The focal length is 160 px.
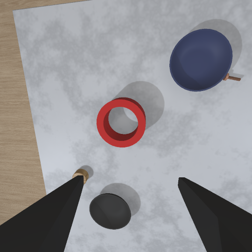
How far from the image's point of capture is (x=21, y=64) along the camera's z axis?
1209 mm

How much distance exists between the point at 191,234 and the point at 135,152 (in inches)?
11.29

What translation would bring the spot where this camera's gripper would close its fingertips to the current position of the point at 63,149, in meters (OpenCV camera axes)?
(-0.176, 0.018, 0.292)

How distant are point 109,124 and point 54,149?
0.179 m

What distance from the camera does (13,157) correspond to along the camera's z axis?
1.465 meters

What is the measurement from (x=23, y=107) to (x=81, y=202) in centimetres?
119.6

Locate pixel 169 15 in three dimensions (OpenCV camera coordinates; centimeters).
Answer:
(8.5, -21.8, 31.2)

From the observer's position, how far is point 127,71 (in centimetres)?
34.9

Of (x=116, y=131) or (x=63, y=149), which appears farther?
(x=63, y=149)

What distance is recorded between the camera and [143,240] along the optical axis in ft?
1.554

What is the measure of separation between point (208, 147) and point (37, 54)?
1.509ft

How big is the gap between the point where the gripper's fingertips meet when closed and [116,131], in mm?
262

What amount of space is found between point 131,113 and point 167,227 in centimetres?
34.4

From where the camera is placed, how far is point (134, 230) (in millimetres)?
468

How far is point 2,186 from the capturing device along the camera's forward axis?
1.582 m

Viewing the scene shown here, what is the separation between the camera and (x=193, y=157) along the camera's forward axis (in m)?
0.384

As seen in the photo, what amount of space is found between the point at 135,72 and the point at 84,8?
0.171 m

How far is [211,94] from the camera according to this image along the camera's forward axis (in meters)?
0.342

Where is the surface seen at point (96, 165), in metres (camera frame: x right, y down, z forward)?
(-0.081, 0.110, 0.425)

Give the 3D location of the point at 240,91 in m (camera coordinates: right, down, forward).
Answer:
(0.237, -0.072, 0.333)

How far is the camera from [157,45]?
32.9 centimetres
